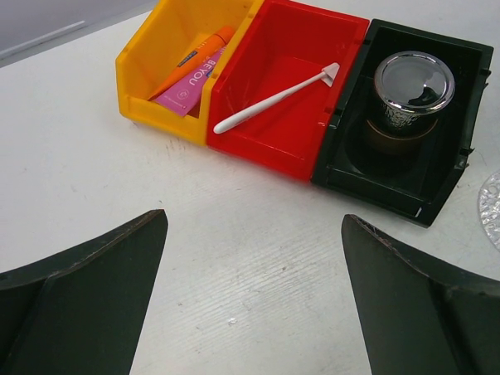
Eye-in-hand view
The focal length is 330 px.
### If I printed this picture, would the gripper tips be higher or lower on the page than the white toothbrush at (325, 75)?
Lower

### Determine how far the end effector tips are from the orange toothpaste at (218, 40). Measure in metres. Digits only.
0.326

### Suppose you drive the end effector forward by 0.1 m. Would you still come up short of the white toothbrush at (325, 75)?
Yes

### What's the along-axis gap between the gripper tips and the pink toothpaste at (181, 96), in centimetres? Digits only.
22.6

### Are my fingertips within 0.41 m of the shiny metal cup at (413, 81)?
Yes

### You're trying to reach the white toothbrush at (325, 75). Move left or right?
right

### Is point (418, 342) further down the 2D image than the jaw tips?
Yes

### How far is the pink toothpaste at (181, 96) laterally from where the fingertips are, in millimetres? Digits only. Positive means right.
-92

